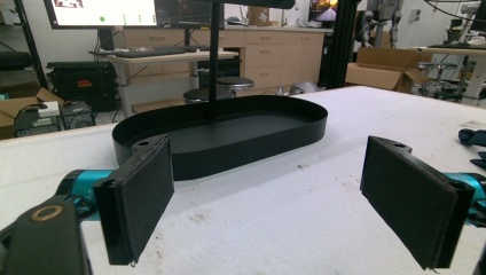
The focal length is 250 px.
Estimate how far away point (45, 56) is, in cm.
257.9
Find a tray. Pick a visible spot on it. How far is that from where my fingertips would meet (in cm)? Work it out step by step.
Where the fingertips would meet: at (264, 154), depth ≈ 11.4 cm
Tray: at (228, 133), depth ≈ 36.4 cm
Ahead = object depth - fingertip depth = 36.4 - 11.4 = 25.0 cm
Right of the fingertips ≈ -3.1 cm
Down from the fingertips ≈ -1.4 cm
Distance = sqrt(ahead^2 + right^2 + down^2) = sqrt(25.0^2 + (-3.1)^2 + (-1.4)^2) = 25.2 cm
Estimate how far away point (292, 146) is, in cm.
31.3
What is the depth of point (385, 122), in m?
0.427
